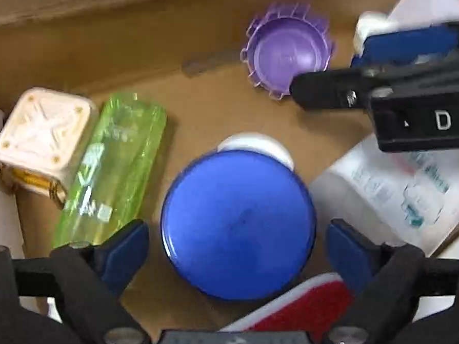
Counting items across the picture from one side, which side, right or left, should you count from for the white labelled bottle at 394,194 to be counted after the round blue lid?

left

To stop the white labelled bottle at 394,194 from being pushed sideways into the round blue lid, which side of the white labelled bottle at 394,194 should a stopper go on, right or left, as the camera sees it?

left

Starting from the middle of the photo, should the arm slide right or left to touch the cream square container at 45,138?

left

